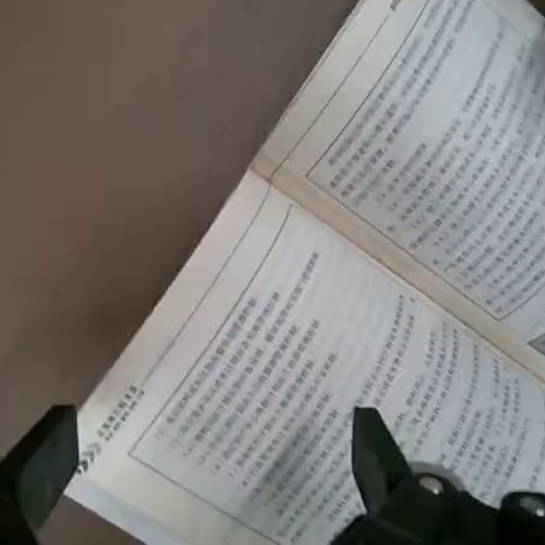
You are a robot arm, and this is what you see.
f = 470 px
Find the gripper displacement, left-right and up-down in the camera view, that aligns it with the book at (413, 256). (in m)
Answer: right: 0.085 and up: 0.046
How far does the camera sit from the book at (413, 256), in m? Number only.
Answer: 0.214
